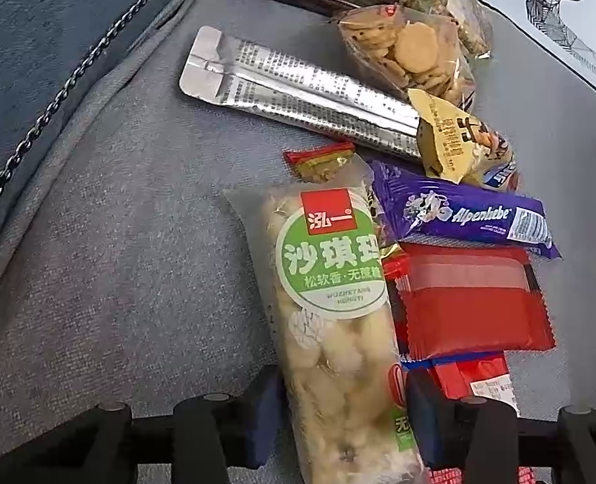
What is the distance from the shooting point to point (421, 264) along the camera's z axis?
0.198m

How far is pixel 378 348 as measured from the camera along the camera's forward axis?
142mm

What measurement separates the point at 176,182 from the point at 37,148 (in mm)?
58

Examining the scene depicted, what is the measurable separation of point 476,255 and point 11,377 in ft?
0.646

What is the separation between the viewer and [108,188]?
17.2 cm

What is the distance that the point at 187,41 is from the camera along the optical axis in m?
0.217

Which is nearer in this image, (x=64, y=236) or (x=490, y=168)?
(x=64, y=236)

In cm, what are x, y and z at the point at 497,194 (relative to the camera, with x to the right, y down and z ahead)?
(9.6, -2.4, 21.7)

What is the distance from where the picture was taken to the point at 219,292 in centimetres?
17.5

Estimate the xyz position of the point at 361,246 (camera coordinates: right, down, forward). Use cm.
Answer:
(2.0, 0.1, 15.1)

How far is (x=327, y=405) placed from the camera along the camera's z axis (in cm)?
13.5

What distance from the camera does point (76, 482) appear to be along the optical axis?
0.211ft

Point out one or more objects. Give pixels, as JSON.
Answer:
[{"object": "long red pack", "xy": [481, 386]}]

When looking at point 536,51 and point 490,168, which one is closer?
point 490,168

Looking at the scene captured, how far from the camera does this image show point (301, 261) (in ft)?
0.483

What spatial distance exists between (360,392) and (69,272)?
106 millimetres

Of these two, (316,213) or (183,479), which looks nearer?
(183,479)

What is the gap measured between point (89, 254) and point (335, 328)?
91 millimetres
